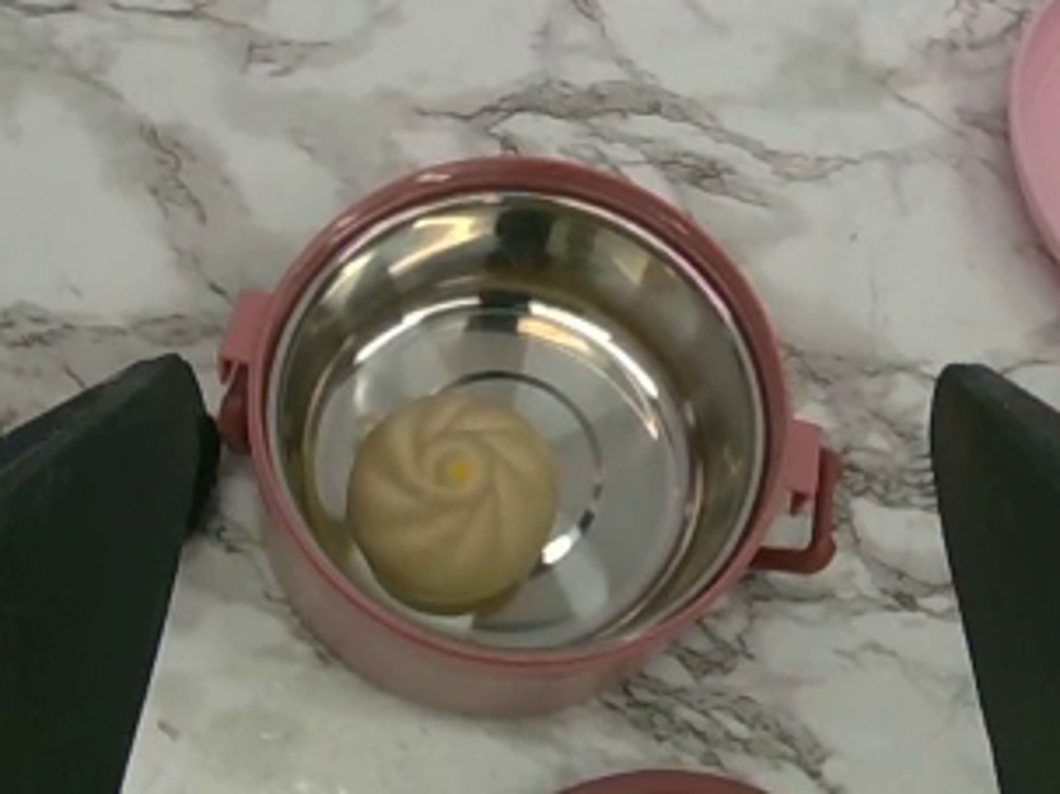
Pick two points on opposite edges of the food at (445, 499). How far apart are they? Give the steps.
Real size ≈ 5.7 cm
Edges: (357, 455), (541, 548)
Size in the image = √((541 − 357)² + (548 − 455)²) = 206 px
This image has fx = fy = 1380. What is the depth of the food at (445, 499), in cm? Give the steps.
Distance = focal length × real size / size in the image = 1380 × 5.7 / 206 = 38.2 cm
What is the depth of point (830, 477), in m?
0.402
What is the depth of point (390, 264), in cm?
39.3
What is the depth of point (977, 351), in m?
0.474
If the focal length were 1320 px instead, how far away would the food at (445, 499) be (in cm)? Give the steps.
Distance = focal length × real size / size in the image = 1320 × 5.7 / 206 = 36.5 cm
